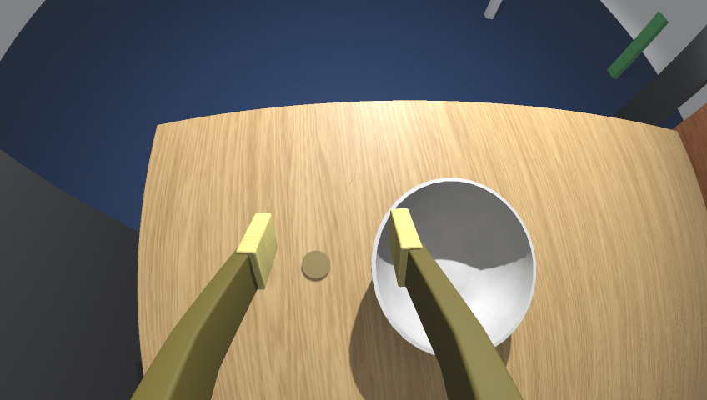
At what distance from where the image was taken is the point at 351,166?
269 millimetres

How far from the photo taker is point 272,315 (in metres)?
0.22

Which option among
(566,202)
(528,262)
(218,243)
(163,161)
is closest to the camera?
(528,262)

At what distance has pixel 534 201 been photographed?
0.27 meters

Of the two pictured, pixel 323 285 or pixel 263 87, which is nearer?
pixel 323 285

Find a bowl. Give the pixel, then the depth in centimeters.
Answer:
(466, 254), 24.4 centimeters

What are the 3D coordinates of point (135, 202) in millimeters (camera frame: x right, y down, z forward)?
(-977, 9, 1053)

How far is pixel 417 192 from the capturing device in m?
0.22

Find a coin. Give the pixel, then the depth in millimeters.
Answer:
(316,264), 233 millimeters

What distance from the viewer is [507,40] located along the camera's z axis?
1.65 metres

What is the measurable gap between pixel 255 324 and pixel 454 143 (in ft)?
0.84

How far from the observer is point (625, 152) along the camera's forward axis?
1.064 feet

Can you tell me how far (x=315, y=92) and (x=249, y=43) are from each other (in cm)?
56.8

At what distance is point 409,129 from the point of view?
29.0 centimetres

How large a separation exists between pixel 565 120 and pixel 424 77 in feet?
3.98

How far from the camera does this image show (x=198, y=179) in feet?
0.83

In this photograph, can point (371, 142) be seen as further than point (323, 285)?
Yes

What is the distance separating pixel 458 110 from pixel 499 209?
5.40 inches

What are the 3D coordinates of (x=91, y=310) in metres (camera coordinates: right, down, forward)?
(-0.550, 0.232, 0.404)
